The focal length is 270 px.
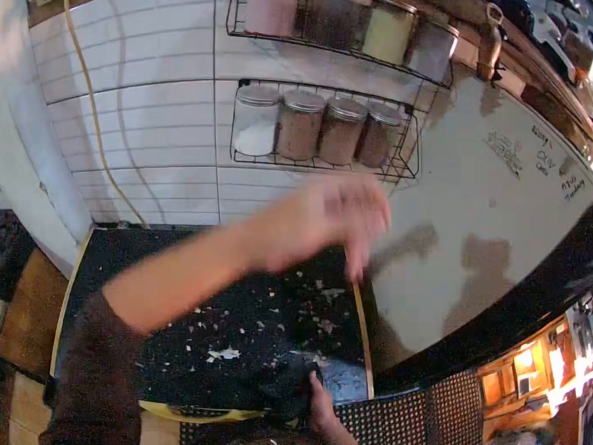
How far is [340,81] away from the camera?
57.4 centimetres

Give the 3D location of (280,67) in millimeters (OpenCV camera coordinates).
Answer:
(-26, -356, 533)

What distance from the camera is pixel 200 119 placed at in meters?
0.599

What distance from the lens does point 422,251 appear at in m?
0.671

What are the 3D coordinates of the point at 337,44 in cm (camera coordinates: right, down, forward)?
(9.0, -34.1, 42.3)

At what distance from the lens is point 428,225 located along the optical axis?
653mm

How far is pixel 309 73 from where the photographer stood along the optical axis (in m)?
0.553

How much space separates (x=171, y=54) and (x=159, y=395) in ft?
2.673

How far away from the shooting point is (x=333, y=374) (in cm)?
60.7

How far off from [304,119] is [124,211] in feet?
2.251

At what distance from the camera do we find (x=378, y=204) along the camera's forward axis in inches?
8.33

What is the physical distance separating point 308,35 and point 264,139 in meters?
0.249

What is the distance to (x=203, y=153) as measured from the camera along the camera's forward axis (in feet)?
2.227

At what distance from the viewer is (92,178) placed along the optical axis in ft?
2.169

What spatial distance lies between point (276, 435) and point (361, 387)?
0.847 ft

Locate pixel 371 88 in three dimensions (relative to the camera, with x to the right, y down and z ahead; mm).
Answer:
(198, -338, 589)
